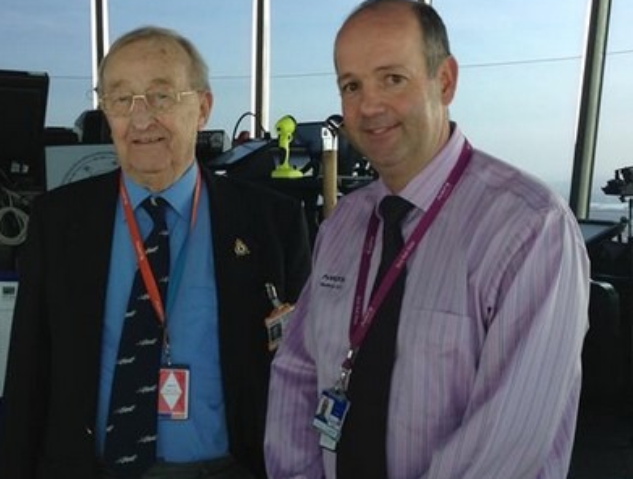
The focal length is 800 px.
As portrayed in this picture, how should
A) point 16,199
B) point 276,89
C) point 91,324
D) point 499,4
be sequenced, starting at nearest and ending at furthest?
point 91,324
point 16,199
point 499,4
point 276,89

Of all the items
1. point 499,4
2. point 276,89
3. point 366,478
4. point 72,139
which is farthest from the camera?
point 276,89

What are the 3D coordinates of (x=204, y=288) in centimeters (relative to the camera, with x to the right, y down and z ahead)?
(-22, 9, 153)

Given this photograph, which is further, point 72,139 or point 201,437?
point 72,139

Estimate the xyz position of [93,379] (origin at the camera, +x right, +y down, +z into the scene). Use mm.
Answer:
(-409, 256, 1446)

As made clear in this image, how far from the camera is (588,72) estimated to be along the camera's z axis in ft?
21.3

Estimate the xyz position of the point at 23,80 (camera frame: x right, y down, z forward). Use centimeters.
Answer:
(-96, -52, 253)

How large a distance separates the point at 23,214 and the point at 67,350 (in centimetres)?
104

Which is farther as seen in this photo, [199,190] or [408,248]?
[199,190]

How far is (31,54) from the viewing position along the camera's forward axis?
792 centimetres

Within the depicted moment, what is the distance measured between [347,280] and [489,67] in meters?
5.75

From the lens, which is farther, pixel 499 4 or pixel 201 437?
pixel 499 4

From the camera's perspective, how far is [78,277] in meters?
1.49

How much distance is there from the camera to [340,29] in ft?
4.12

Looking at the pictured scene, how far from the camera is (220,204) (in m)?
1.60

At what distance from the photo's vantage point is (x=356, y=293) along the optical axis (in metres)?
1.29

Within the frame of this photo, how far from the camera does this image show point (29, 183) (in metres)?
2.64

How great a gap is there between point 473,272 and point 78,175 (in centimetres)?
174

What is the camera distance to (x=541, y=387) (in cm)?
112

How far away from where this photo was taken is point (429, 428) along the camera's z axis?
1.17 metres

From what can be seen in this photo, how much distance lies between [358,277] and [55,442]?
2.15 ft

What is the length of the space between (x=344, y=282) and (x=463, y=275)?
227 millimetres

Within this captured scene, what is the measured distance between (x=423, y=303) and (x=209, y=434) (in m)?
0.55
